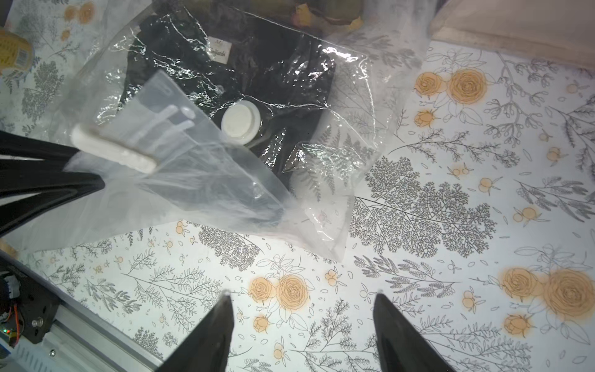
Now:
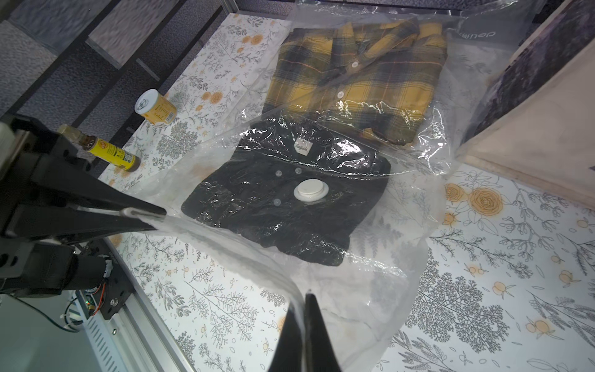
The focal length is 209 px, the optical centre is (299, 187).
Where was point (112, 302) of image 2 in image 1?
[35, 323]
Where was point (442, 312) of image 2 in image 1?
[427, 226]
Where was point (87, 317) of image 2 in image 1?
[13, 346]
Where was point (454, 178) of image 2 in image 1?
[429, 65]
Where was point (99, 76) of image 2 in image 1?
out of view
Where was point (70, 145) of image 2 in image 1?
out of view
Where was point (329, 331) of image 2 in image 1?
[307, 280]
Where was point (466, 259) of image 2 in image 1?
[449, 161]
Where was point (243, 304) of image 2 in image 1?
[202, 279]
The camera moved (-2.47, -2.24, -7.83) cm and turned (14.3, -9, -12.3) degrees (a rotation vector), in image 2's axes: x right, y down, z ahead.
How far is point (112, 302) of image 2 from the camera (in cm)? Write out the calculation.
In image 1: (35, 323)
Lens distortion: small, but non-square pixels can throw off triangulation
Depth by eye ≈ 41.0 cm
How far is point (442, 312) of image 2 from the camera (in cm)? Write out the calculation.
In image 1: (427, 226)
Lens distortion: small, but non-square pixels can throw off triangulation
Depth by eye ≈ 26.7 cm
